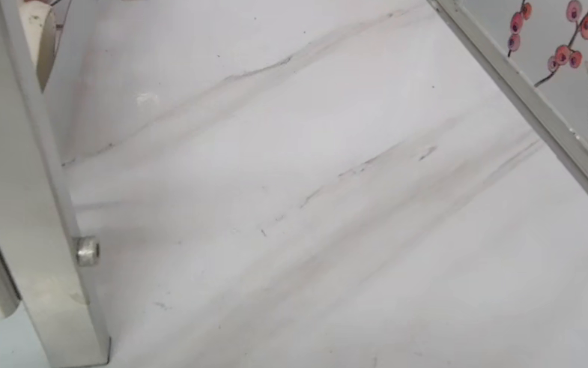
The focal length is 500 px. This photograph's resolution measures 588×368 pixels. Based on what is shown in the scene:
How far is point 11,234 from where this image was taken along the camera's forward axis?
0.133 metres

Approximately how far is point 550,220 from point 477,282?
58mm

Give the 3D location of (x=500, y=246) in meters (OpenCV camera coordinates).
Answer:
(0.095, 0.026, 0.240)

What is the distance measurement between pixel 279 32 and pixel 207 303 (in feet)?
0.662

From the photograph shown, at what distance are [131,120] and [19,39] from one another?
175 millimetres

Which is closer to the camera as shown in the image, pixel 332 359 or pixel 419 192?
pixel 332 359

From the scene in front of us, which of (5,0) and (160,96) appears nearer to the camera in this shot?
(5,0)

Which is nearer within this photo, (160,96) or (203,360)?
(203,360)

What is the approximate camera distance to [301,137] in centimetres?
27.6

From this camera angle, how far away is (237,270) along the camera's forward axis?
21.8 centimetres

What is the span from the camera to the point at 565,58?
37.6 cm

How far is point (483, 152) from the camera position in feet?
0.924

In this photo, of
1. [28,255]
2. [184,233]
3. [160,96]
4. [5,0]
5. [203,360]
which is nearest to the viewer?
[5,0]

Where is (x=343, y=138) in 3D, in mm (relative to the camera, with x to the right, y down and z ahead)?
(26, -25, 279)

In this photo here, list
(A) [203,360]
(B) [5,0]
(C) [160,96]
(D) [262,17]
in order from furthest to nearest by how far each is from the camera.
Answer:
(D) [262,17]
(C) [160,96]
(A) [203,360]
(B) [5,0]

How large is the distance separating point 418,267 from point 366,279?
2.5 centimetres

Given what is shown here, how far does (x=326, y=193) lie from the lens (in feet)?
0.825

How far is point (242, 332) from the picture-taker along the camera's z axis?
0.657ft

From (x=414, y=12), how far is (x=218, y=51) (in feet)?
0.512

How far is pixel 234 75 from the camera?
0.309 m

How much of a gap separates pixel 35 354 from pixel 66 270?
61 mm

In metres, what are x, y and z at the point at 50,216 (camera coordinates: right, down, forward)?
(-0.065, 0.008, 0.131)

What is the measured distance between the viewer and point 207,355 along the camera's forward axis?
0.633 ft
